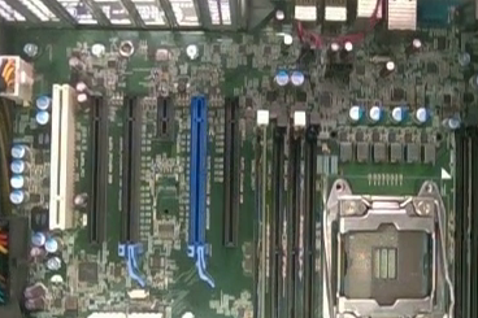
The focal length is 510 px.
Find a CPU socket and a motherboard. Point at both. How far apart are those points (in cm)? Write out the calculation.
CPU socket: at (387, 284), depth: about 32.1 cm
Motherboard: at (237, 197), depth: about 32.2 cm
Offset across the image: about 10.9 cm
Depth offset = 32.2 - 32.1 = 0.1 cm
Distance = sqrt(offset across the image^2 + depth offset^2) = sqrt(10.9^2 + 0.1^2) = 10.9 cm
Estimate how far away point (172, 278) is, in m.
0.320
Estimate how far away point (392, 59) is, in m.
0.327
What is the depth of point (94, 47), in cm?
32.3
